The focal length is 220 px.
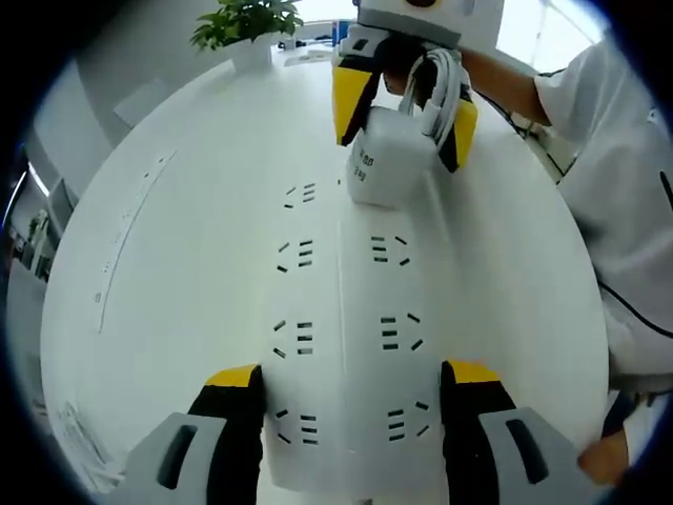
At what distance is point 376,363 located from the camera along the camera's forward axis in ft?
0.31

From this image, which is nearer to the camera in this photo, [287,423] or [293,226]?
[287,423]

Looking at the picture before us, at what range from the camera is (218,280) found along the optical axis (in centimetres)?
14.6

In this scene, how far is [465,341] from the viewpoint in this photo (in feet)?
0.40

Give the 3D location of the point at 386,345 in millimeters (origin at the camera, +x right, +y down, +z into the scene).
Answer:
(19, 38, 98)

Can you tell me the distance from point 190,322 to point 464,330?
191mm

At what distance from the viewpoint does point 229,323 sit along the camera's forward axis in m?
0.13

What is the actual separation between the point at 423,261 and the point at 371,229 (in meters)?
0.05

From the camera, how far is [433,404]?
0.08 m

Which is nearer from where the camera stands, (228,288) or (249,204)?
(228,288)

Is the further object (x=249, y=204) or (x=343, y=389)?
(x=249, y=204)

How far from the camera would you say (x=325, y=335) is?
100 mm

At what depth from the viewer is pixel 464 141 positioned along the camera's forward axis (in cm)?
8.8

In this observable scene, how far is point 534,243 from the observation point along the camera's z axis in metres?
0.15

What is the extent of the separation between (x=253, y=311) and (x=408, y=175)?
0.408 feet

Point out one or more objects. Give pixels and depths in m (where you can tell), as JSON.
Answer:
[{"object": "charger", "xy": [381, 164], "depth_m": 0.102}, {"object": "white sleeve", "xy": [571, 103]}, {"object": "power strip", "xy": [347, 347], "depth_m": 0.097}, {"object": "white table", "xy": [158, 274], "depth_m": 0.149}]

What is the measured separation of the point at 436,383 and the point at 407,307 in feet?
0.14

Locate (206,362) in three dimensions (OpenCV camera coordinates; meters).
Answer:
(-0.095, 0.067, 0.119)
